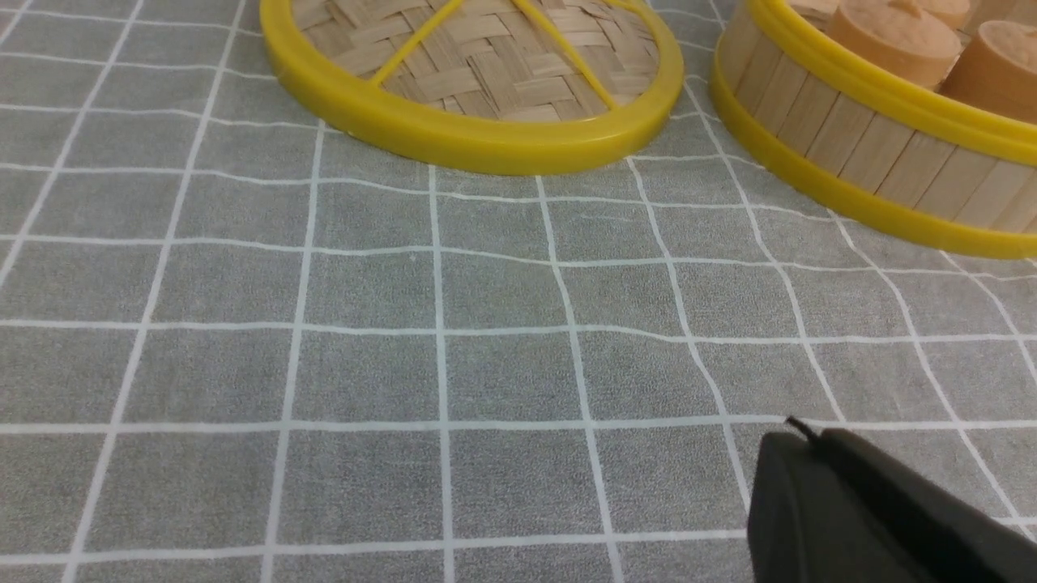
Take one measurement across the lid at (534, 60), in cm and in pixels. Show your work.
True size ≈ 16.5 cm
Opposite edges: (330, 60), (658, 60)
Apparent size = 658 − 330 = 328 px
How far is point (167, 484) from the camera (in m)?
0.20
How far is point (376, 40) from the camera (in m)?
0.32
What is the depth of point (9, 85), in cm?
29.6
